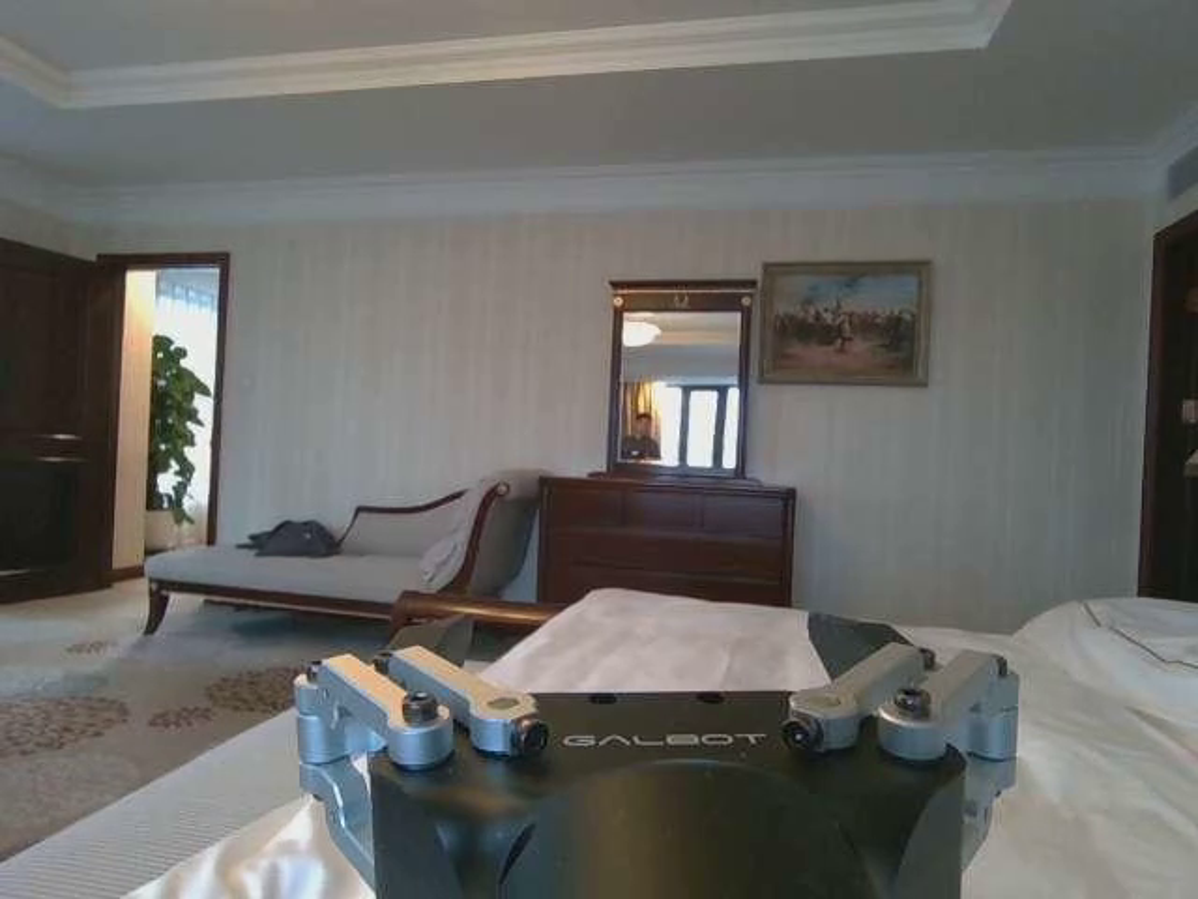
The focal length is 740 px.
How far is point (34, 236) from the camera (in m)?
4.057
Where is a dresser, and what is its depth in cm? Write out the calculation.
Location: (665, 536)
Endpoints: (540, 539), (792, 541)
Apparent size = √((792 - 540)² + (541 - 539)²) = 252 px
Actual size ≈ 110.6 cm
Depth = focal length · actual size / apparent size = 740 · 110.6 / 252 = 324.8 cm
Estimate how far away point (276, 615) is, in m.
3.906
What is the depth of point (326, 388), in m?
4.027
